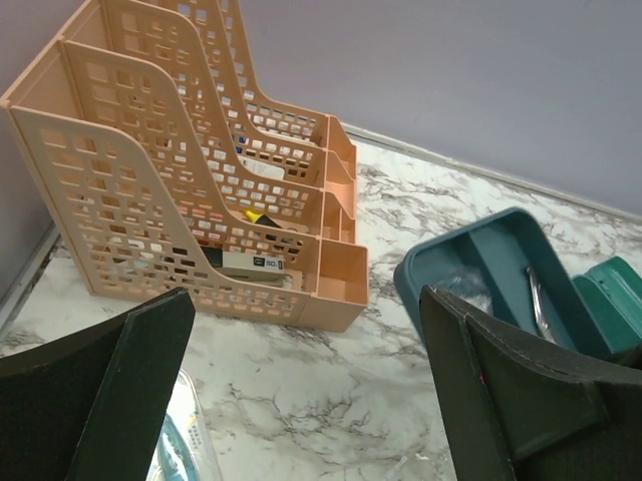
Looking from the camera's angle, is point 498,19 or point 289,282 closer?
point 289,282

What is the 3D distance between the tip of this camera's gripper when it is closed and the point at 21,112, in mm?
240

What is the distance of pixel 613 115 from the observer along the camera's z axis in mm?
696

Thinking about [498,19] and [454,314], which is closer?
[454,314]

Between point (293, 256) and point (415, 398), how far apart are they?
0.243m

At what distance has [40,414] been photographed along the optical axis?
69 mm

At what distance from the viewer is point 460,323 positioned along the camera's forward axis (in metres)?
0.108

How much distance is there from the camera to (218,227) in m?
0.489

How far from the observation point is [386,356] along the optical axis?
524 mm

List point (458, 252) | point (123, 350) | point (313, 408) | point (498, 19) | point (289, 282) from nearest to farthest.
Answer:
1. point (123, 350)
2. point (458, 252)
3. point (313, 408)
4. point (289, 282)
5. point (498, 19)

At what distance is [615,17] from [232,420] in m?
0.756

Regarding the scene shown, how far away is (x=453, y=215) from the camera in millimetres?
709

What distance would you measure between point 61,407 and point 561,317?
38.5 cm

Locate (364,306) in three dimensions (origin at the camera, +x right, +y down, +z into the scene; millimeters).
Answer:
(46, 70, 456)

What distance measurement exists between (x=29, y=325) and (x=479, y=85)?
742 mm

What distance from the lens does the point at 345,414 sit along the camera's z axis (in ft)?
1.536

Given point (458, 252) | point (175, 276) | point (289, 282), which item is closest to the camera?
point (458, 252)

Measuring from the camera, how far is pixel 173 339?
0.426 ft

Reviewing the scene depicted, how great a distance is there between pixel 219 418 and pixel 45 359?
39.2cm

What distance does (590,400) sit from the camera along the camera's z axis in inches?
2.23

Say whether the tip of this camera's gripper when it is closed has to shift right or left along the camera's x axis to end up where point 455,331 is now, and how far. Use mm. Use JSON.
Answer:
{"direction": "right", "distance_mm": 45}

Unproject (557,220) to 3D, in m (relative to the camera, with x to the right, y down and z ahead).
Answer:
(0.467, -0.050, 0.784)

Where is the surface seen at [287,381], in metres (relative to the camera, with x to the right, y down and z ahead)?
(-0.045, 0.163, 0.472)

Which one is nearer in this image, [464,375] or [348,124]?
[464,375]

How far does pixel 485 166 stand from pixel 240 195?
535 millimetres

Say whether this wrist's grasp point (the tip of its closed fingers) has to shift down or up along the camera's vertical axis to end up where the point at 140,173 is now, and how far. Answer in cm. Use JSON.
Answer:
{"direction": "up", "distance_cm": 7.3}

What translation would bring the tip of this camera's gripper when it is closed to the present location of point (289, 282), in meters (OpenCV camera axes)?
(-0.041, 0.032, 0.395)
